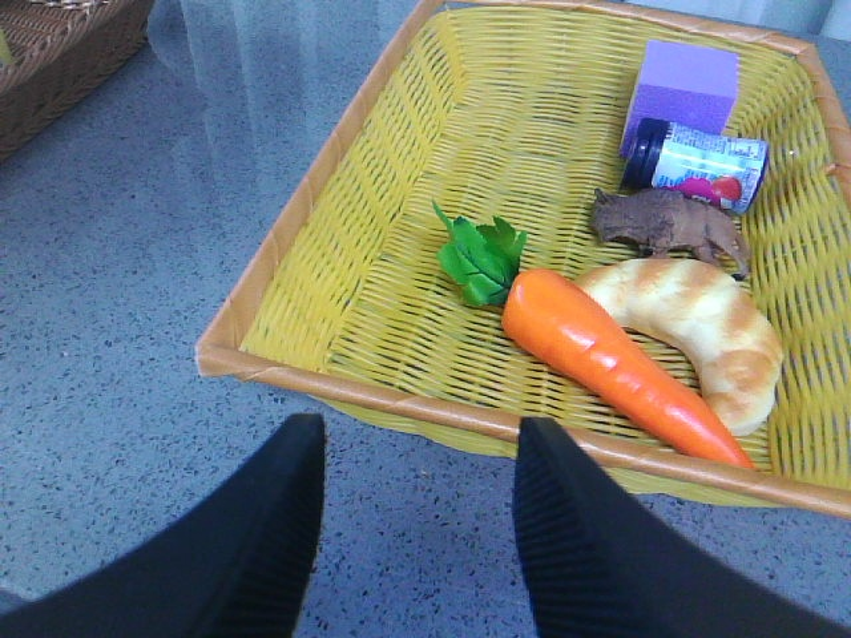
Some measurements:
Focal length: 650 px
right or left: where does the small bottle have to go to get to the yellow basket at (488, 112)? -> Left
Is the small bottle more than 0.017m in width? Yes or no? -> Yes
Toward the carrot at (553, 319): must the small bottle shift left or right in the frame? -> Left
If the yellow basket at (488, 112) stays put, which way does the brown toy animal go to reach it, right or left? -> Left
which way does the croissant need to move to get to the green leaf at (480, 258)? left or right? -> Left
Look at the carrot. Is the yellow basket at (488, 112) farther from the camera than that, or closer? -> Farther
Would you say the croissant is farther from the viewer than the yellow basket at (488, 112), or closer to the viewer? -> Closer
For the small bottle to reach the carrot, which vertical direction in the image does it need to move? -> Down
